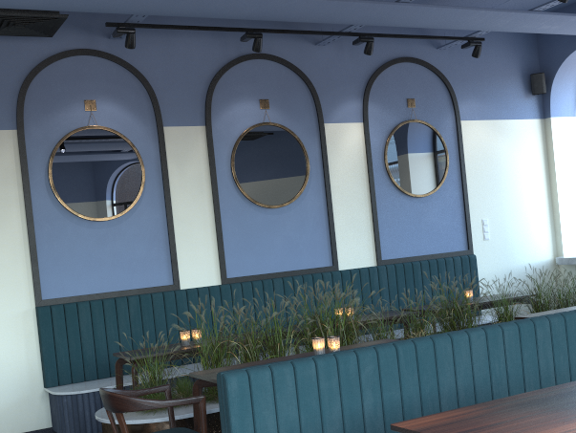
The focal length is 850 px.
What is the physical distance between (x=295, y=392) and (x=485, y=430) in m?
1.07

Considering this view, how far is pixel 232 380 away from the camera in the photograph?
361cm

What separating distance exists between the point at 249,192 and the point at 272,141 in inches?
22.7

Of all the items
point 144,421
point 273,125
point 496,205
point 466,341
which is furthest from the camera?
point 496,205

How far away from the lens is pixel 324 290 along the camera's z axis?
8592mm

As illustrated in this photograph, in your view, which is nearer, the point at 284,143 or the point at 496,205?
the point at 284,143

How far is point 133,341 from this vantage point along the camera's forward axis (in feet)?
25.2

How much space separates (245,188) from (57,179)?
1.78m

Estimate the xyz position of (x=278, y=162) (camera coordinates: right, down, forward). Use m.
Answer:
(-0.09, -0.53, 8.54)

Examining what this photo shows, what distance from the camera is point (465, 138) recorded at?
9638mm

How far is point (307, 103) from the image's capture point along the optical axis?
8750 millimetres

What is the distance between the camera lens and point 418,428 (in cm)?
304

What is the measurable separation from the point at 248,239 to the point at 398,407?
4.52 metres

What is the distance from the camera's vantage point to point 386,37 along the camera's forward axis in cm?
925

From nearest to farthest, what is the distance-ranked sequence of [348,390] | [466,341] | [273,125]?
1. [348,390]
2. [466,341]
3. [273,125]

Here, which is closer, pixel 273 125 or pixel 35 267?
pixel 35 267

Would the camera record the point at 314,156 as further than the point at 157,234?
Yes

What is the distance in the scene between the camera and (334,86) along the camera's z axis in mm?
8907

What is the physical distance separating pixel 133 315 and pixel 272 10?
295cm

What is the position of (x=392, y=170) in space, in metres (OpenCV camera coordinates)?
(1.13, -0.49, 9.14)

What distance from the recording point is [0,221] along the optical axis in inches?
289

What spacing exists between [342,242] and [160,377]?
349 centimetres

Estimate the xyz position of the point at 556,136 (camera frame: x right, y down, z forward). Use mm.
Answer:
(3243, -971, 10121)
